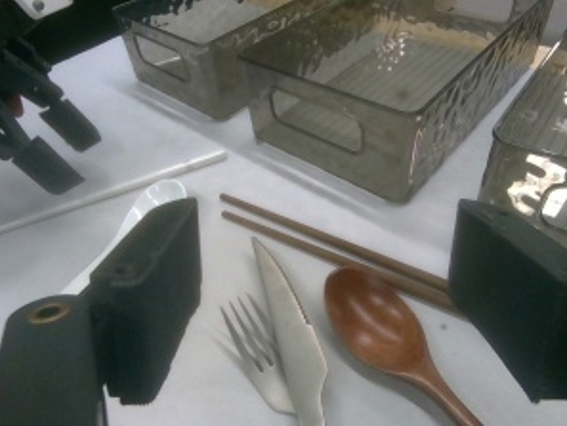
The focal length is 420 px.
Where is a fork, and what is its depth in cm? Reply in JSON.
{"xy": [252, 339], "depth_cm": 23.1}
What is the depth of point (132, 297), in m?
0.065
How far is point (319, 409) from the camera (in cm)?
18.9
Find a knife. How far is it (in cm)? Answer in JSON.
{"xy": [304, 363], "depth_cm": 20.4}
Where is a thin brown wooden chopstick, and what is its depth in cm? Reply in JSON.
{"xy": [342, 245], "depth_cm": 27.0}
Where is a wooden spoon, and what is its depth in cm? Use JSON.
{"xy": [373, 319], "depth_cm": 21.2}
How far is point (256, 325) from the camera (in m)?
0.236
